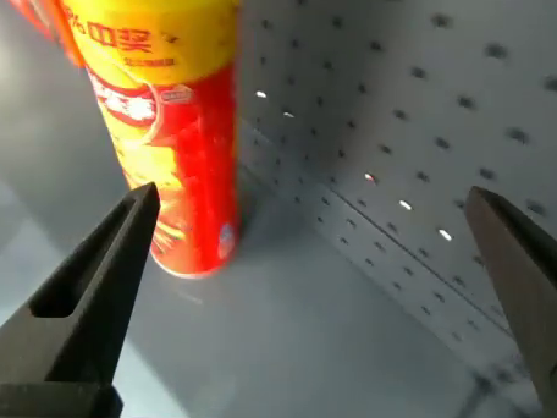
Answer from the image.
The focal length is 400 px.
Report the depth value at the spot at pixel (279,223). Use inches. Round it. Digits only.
13
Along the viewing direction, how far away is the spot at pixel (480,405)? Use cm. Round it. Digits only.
26
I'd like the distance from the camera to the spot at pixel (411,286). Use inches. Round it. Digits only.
11
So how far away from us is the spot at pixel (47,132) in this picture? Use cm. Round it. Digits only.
37
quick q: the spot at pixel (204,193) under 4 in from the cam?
No.
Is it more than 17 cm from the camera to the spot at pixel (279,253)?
Yes.
